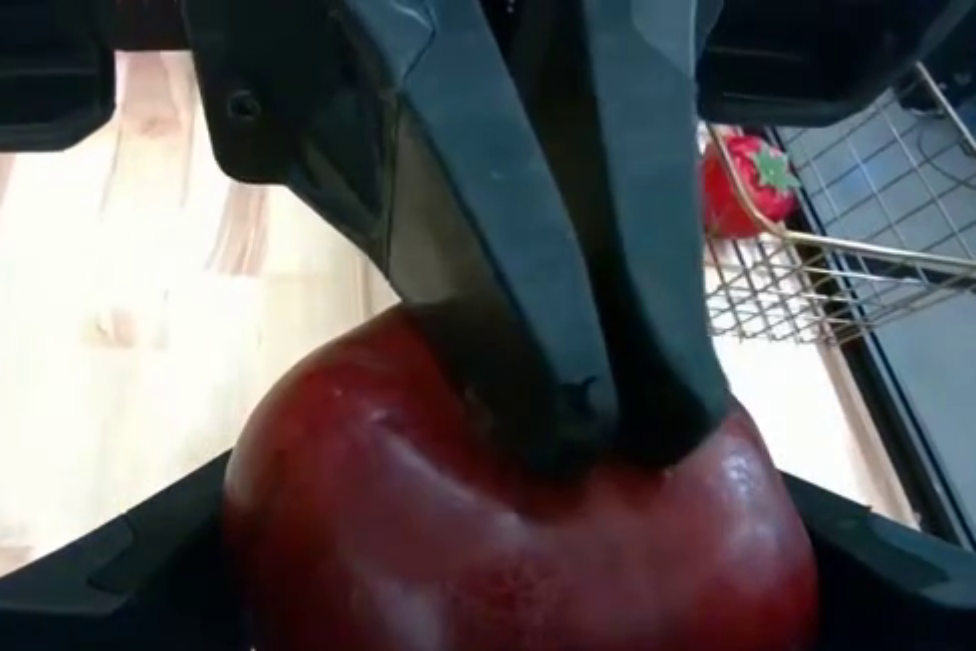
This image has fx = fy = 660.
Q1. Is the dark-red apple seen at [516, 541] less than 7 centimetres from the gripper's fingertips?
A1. Yes

